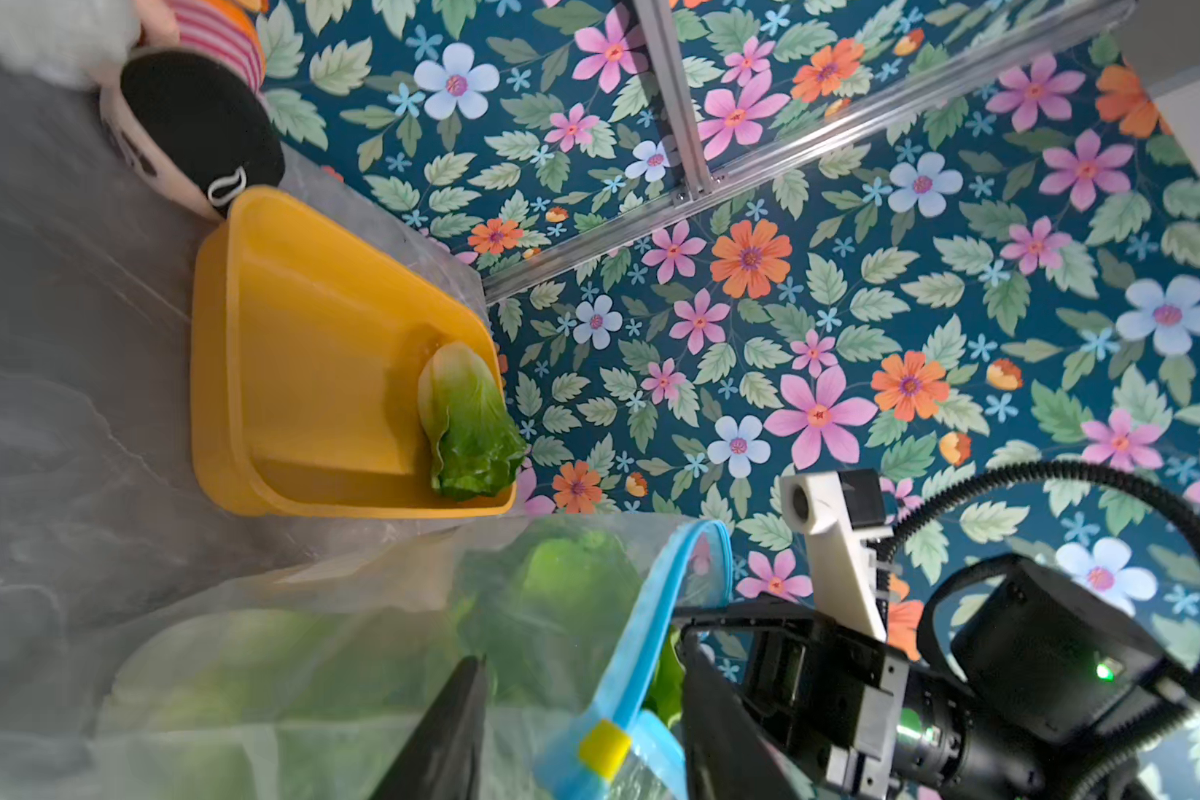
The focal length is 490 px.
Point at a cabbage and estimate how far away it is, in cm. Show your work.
Pixel: (477, 441)
Endpoints: (458, 342), (484, 495)
Span in pixels = sqrt((484 - 458)**2 + (495 - 342)**2) = 155 px
Actual span ~ 17.2 cm
Depth = focal length * actual span / span in pixels = 490 * 17.2 / 155 = 54.4 cm
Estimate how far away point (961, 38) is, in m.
0.64
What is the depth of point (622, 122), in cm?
63.4
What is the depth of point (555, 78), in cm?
55.1
